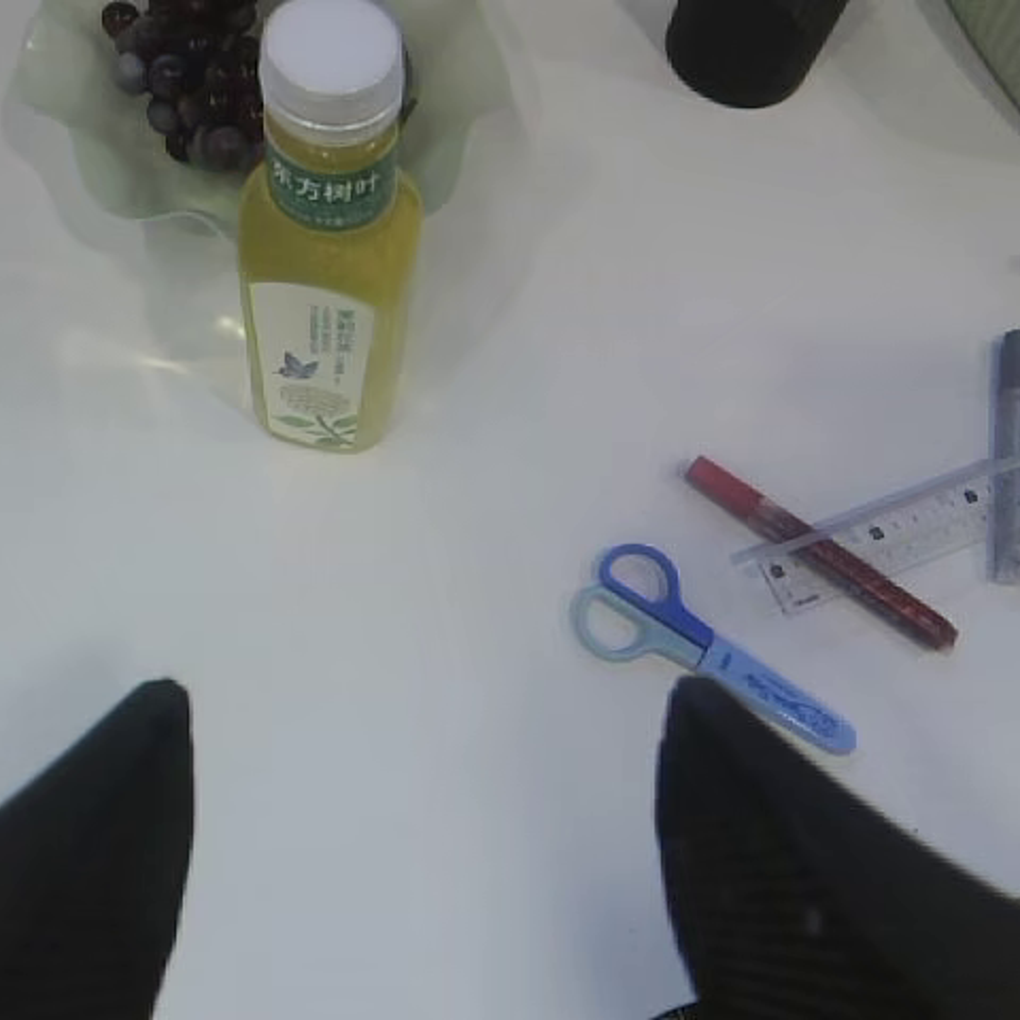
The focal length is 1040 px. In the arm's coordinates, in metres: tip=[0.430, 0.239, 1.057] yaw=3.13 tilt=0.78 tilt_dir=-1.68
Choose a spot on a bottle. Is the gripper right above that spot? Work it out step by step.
Bottle: at (330, 217)
Where the gripper would land: (339, 869)
Offset right in the picture ≈ -0.015 m
Offset up in the picture ≈ 0.183 m
Picture right, in the arm's axes = (cos(yaw), sin(yaw)) = (cos(3.13), sin(3.13)) = (-1.000, 0.012)
Picture up, in the arm's axes = (-sin(yaw), cos(yaw)) = (-0.012, -1.000)
Move = offset right · picture right + offset up · picture up = -0.015 · (-1.000, 0.012) + 0.183 · (-0.012, -1.000) = (0.013, -0.183) m
Target = tip + move = (0.430, 0.239) + (0.013, -0.183) = (0.443, 0.056) m
Distance to move = √(0.013² + (-0.183)²) = 0.183 m
Lined up (within 0.02 m)? 0.183 ≥ 0.02, so no
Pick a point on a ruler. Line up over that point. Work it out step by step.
Ruler: at (933, 519)
Where the gripper would land: (339, 869)
Offset right in the picture ≈ 0.255 m
Offset up in the picture ≈ 0.148 m
Picture right, in the arm's axes = (cos(yaw), sin(yaw)) = (cos(3.13), sin(3.13)) = (-1.000, 0.012)
Picture up, in the arm's axes = (-sin(yaw), cos(yaw)) = (-0.012, -1.000)
Move = offset right · picture right + offset up · picture up = 0.255 · (-1.000, 0.012) + 0.148 · (-0.012, -1.000) = (-0.257, -0.145) m
Target = tip + move = (0.430, 0.239) + (-0.257, -0.145) = (0.173, 0.094) m
Distance to move = √((-0.257)² + (-0.145)²) = 0.295 m
Lined up before moving (within 0.02 m)? 0.295 ≥ 0.02, so no
